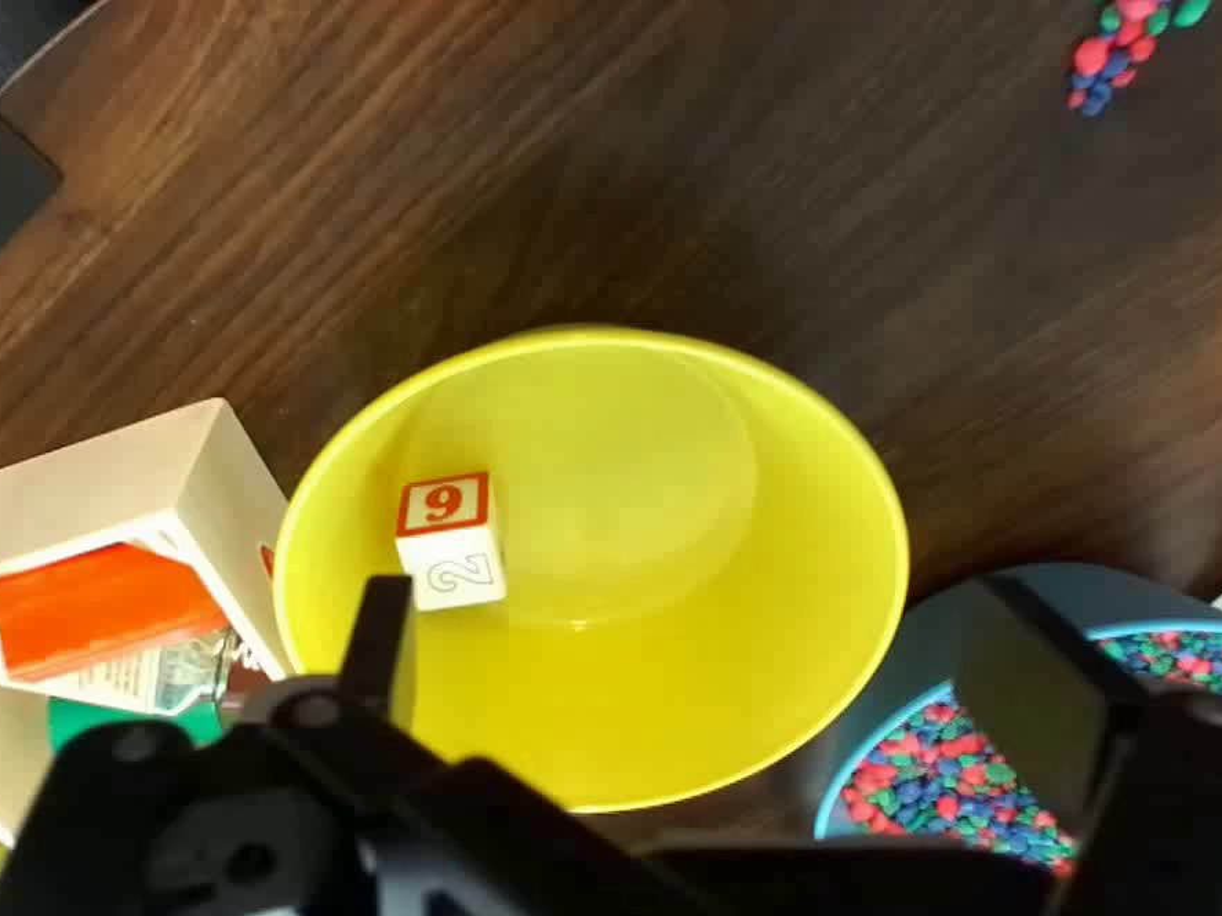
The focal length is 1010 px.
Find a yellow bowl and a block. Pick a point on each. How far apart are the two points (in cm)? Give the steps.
Yellow bowl: at (680, 639), depth ≈ 35.6 cm
Block: at (447, 529), depth ≈ 30.7 cm
Difference in the image plane ≈ 8.9 cm
Depth difference = 35.6 - 30.7 = 4.9 cm
Distance = √(difference in the image plane² + depth difference²) = √(8.9² + 4.9²) = 10.2 cm
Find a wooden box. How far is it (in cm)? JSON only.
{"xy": [164, 484], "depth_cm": 28.4}
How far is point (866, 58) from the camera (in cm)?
26.0
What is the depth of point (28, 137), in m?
0.275
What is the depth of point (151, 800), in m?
0.098
